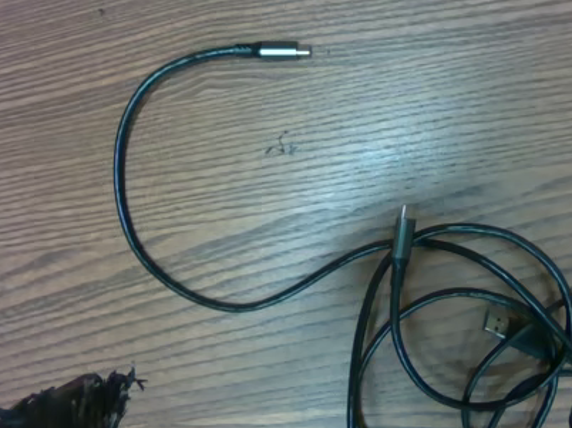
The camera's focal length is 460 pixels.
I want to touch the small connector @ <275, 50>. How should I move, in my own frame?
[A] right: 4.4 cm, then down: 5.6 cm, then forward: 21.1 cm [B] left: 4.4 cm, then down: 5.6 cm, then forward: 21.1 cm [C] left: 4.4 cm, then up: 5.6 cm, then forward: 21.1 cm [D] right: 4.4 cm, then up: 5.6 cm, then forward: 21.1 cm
[C] left: 4.4 cm, then up: 5.6 cm, then forward: 21.1 cm
